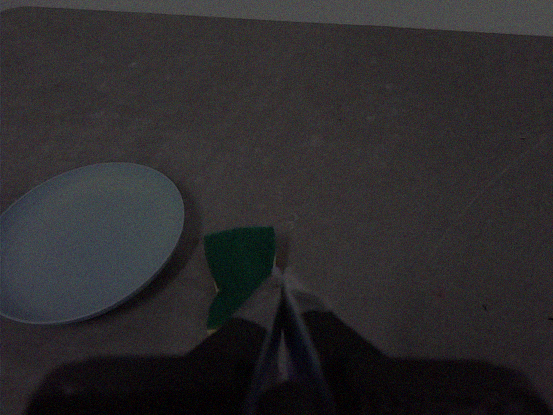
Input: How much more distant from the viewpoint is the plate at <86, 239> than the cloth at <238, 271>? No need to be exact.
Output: 7 centimetres.
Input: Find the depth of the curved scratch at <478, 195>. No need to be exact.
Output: 43 centimetres.
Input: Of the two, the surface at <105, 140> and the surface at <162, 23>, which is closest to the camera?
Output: The surface at <105, 140>.
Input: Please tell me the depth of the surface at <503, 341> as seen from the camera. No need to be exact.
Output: 32 centimetres.
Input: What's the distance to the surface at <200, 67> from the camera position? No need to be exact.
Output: 65 centimetres.
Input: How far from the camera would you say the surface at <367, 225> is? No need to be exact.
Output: 41 centimetres.
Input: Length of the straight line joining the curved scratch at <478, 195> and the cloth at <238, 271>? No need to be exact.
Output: 27 centimetres.
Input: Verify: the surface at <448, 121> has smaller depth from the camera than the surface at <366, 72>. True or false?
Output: True.
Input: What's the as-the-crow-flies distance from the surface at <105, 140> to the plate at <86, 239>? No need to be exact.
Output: 18 centimetres.
